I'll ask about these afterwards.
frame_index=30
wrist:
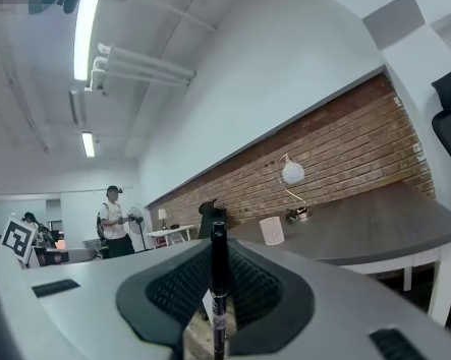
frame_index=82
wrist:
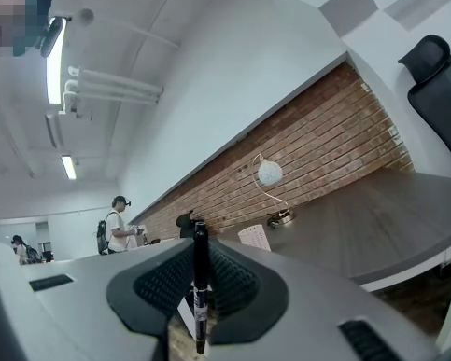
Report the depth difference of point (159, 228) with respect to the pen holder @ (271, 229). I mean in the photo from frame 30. Taking the pen holder @ (271, 229) as the reference, point (159, 228) is farther away by 325 centimeters.
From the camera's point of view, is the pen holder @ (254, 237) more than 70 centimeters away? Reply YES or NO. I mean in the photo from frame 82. NO
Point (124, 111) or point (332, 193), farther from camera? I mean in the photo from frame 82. Checking point (124, 111) against point (332, 193), the farther from the camera turns out to be point (124, 111).
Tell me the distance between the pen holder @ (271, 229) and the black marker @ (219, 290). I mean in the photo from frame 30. The distance of the pen holder @ (271, 229) from the black marker @ (219, 290) is about 57 centimeters.
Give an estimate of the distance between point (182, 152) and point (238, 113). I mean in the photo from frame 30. The distance from point (182, 152) to point (238, 113) is 125 centimeters.
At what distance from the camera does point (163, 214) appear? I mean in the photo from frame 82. The range from the camera to point (163, 214) is 232 centimeters.
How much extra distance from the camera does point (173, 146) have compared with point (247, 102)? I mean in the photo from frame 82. With point (247, 102) set to zero depth, point (173, 146) sits at 68 centimeters.
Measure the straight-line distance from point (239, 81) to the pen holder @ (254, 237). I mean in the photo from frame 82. The segment joining point (239, 81) and the pen holder @ (254, 237) has a length of 112 centimeters.
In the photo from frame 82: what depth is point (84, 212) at Point (84, 212) has a depth from the camera of 296 centimeters.
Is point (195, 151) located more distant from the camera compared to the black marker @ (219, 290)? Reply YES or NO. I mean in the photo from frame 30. YES
